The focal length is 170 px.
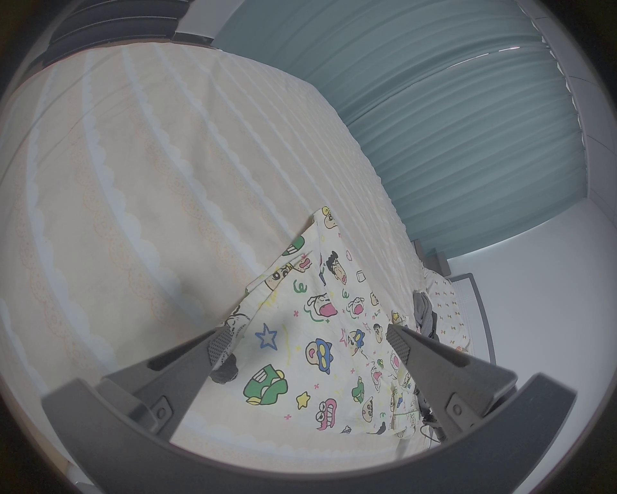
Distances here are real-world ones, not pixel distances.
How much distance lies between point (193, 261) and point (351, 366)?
0.263 meters

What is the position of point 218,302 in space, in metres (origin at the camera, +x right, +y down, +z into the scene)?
(-0.081, 0.051, 0.138)

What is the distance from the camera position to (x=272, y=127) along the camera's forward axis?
30.0cm

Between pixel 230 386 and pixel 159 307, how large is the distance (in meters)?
0.085

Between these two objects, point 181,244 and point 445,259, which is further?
point 445,259

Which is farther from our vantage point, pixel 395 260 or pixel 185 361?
pixel 395 260

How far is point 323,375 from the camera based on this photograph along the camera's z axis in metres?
0.174

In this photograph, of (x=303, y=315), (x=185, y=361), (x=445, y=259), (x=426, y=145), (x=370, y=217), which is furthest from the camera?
(x=445, y=259)

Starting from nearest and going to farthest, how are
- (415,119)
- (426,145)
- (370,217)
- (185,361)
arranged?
(185,361)
(370,217)
(415,119)
(426,145)

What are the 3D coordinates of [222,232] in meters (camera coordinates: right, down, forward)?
(-0.088, -0.015, 0.162)

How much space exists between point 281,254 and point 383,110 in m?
1.387

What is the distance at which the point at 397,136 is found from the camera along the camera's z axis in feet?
3.367

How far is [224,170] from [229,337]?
0.187m

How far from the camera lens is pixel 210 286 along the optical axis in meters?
0.137

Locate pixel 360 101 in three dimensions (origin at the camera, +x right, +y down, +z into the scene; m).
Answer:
(0.389, -1.073, 0.953)

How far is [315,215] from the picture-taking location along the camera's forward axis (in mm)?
276

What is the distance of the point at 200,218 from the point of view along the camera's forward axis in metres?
0.147

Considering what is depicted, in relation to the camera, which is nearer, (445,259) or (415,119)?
(415,119)

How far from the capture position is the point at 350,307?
288 millimetres

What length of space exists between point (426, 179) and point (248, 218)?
151.9cm

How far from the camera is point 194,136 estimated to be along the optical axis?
0.532 ft

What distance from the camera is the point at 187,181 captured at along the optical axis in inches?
5.72
